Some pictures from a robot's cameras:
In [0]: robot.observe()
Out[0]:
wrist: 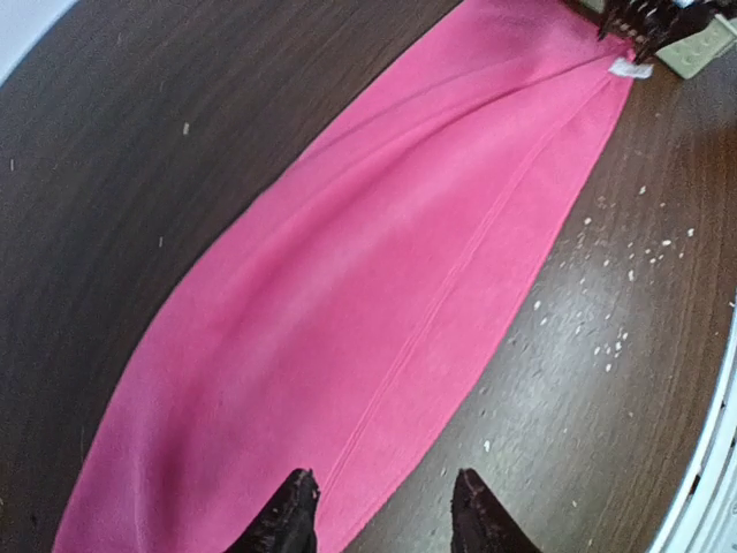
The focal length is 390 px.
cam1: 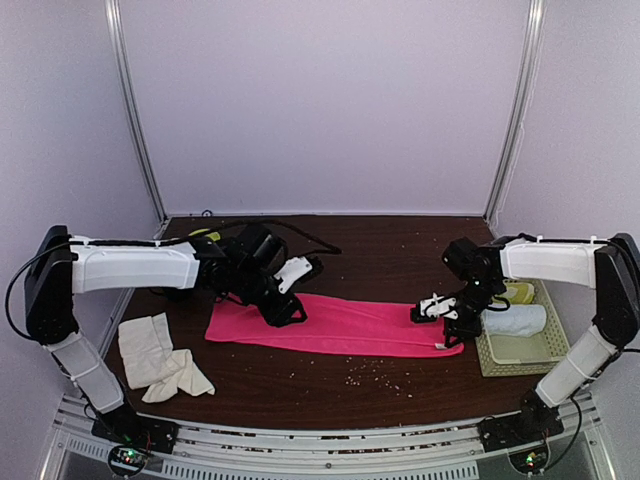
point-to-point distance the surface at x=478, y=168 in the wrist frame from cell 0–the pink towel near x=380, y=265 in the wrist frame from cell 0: 84 mm
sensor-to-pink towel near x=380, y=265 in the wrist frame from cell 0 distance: 205 mm
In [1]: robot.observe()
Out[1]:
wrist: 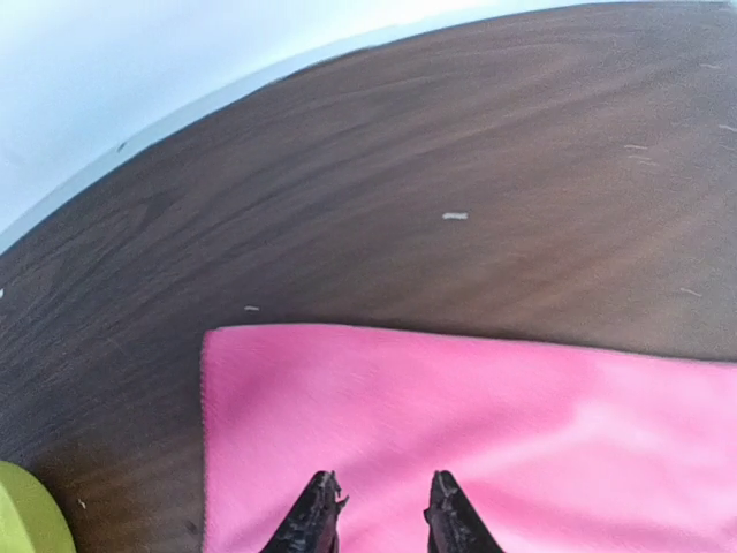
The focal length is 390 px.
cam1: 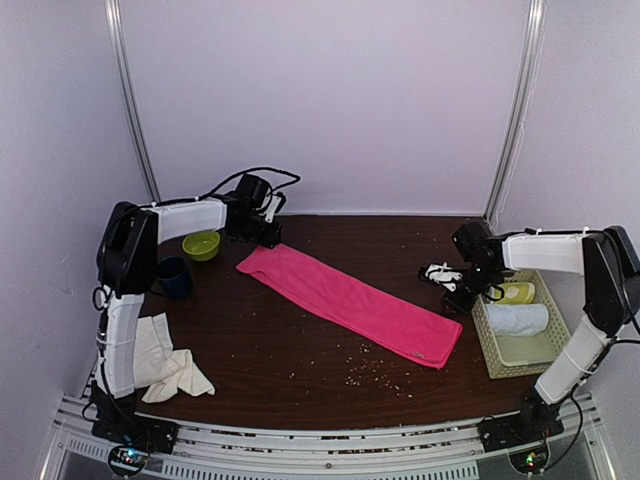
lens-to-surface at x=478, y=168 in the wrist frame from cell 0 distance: 218 mm
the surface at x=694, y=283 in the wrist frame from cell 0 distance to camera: 215 mm
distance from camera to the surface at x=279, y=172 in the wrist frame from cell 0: 216 mm
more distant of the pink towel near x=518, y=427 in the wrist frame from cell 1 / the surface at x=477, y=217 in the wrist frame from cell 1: the surface at x=477, y=217 in the wrist frame from cell 1
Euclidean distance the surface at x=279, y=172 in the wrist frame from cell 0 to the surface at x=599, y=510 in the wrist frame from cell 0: 283 mm
